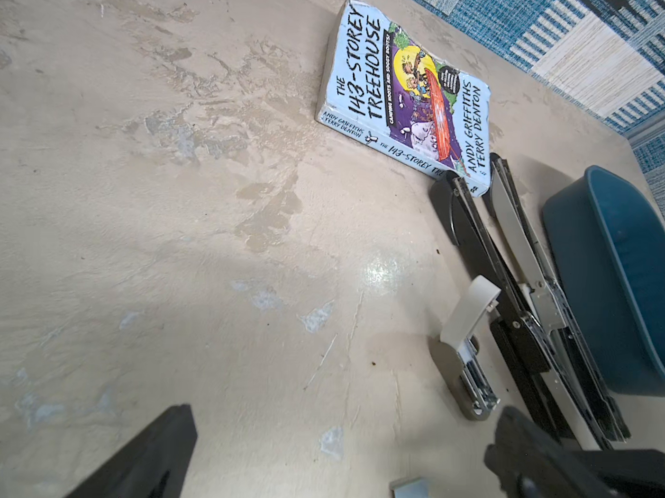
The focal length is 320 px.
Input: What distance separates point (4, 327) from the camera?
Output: About 6.0 inches
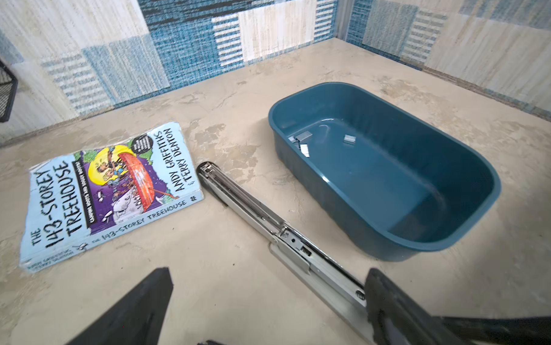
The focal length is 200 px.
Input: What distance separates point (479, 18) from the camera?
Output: About 16.7 inches
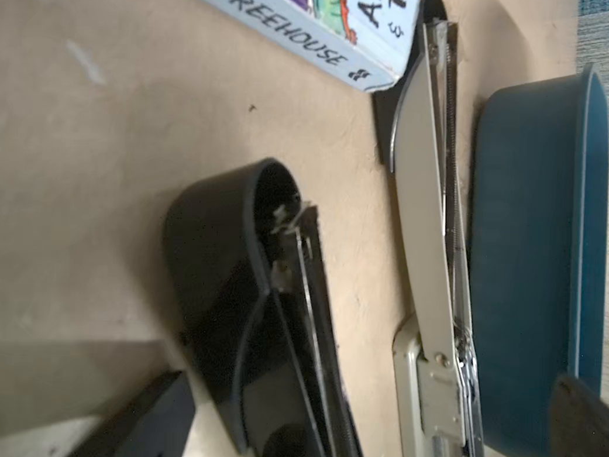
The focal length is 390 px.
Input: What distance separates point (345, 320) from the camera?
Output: About 6.2 inches
